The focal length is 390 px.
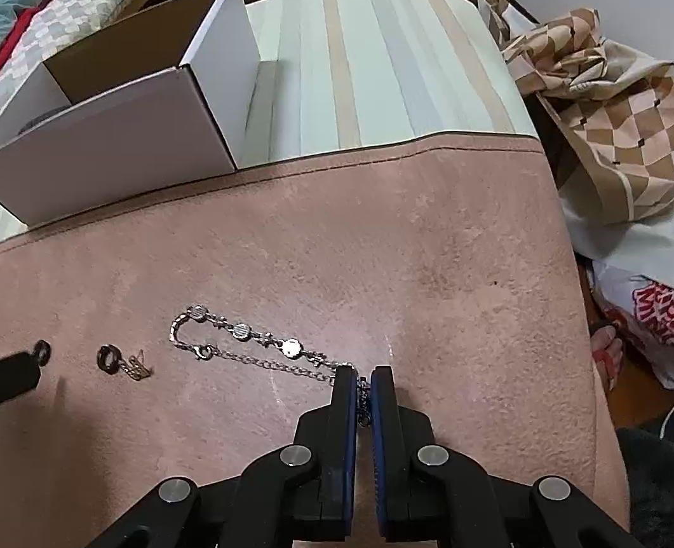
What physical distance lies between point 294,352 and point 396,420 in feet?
0.227

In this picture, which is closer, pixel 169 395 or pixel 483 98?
pixel 169 395

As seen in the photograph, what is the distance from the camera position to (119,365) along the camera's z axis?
0.158 meters

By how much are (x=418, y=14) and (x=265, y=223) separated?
0.212 metres

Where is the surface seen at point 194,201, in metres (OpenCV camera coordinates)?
(-0.076, -0.038, 0.197)

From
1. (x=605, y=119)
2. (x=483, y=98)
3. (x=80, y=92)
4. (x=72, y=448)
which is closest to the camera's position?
(x=72, y=448)

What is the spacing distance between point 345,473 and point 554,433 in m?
0.094

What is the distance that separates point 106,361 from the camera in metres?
0.160

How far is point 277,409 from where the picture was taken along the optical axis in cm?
14.0

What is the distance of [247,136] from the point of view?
0.704 ft

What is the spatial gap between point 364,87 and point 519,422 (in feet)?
0.656

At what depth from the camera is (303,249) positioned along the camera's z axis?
171mm

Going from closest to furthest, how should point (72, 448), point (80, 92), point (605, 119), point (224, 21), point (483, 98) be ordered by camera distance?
point (72, 448) < point (224, 21) < point (483, 98) < point (80, 92) < point (605, 119)

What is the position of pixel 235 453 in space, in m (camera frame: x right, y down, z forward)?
(-0.039, 0.067, 0.134)

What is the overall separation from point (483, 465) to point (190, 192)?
190mm

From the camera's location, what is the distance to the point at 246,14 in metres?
0.215

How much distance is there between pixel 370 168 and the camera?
0.188m

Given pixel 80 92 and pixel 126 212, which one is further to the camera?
pixel 80 92

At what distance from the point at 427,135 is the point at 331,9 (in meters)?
0.184

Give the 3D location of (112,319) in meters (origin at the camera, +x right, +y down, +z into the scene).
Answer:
(-0.111, 0.022, 0.170)

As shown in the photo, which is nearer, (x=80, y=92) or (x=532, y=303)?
(x=532, y=303)

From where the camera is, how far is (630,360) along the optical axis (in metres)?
0.497

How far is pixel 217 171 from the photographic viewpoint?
199mm
